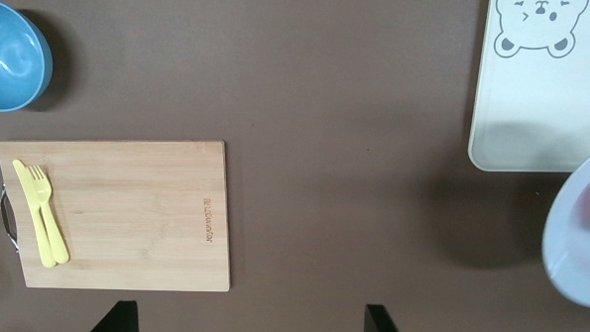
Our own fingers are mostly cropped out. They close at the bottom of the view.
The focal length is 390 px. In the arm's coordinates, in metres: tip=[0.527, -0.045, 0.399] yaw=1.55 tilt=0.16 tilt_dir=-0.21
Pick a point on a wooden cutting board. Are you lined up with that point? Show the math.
Wooden cutting board: pixel (139, 206)
Going straight down, the gripper lands at: (276, 156)
Offset right in the picture ≈ -0.206 m
Offset up in the picture ≈ -0.071 m
Picture right, in the arm's axes = (cos(yaw), sin(yaw)) = (cos(1.55), sin(1.55)) = (0.021, 1.000)
Picture up, in the arm's axes = (-sin(yaw), cos(yaw)) = (-1.000, 0.021)
Move = offset right × picture right + offset up × picture up = -0.206 × (0.021, 1.000) + (-0.071) × (-1.000, 0.021) = (0.067, -0.207) m
Goal = tip + move = (0.527, -0.045) + (0.067, -0.207) = (0.594, -0.252) m
Distance to move = √(0.067² + (-0.207)²) = 0.218 m
Lined up (within 0.02 m)? 0.218 ≥ 0.02, so no
